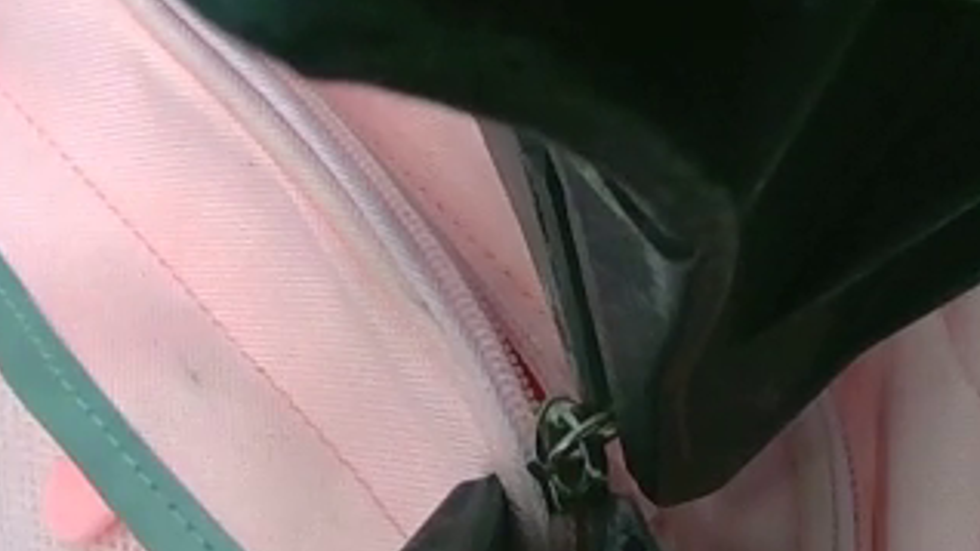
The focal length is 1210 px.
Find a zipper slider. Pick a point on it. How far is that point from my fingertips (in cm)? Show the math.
Where the fingertips would meet: at (548, 522), depth ≈ 14.8 cm
Zipper slider: at (571, 444), depth ≈ 14.1 cm
Ahead = object depth - fingertip depth = 14.1 - 14.8 = -0.7 cm
Right of the fingertips ≈ 0.3 cm
Down from the fingertips ≈ -1.0 cm
Distance = sqrt(ahead^2 + right^2 + down^2) = sqrt((-0.7)^2 + 0.3^2 + (-1.0)^2) = 1.3 cm
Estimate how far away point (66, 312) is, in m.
0.187
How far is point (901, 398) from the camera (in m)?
0.166
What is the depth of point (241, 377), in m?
0.173
